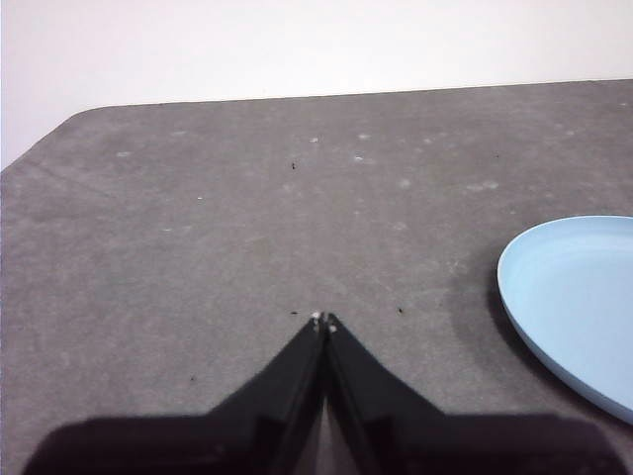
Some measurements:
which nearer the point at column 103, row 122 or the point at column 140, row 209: point at column 140, row 209
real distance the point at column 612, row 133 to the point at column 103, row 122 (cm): 71
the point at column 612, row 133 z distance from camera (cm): 57
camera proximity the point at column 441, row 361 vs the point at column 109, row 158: point at column 441, row 361
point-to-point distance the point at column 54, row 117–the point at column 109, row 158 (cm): 29
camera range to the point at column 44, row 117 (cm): 75
